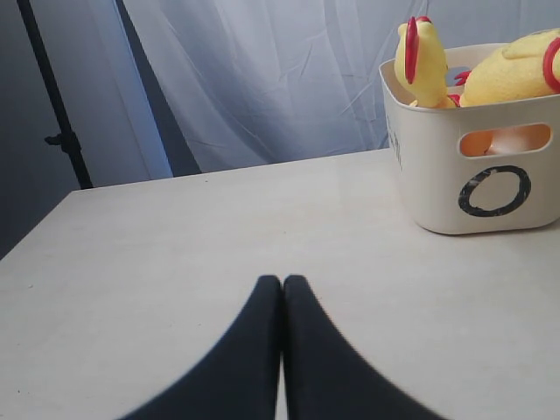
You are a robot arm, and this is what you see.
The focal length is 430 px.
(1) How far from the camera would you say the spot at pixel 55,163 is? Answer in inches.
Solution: About 38.1 inches
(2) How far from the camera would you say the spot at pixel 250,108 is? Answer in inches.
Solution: About 35.2 inches
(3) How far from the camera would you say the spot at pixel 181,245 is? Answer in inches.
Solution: About 21.1 inches
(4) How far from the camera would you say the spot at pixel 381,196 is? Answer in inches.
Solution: About 21.9 inches
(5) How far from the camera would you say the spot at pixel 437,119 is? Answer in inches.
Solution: About 15.4 inches
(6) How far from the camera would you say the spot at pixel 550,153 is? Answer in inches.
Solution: About 15.5 inches
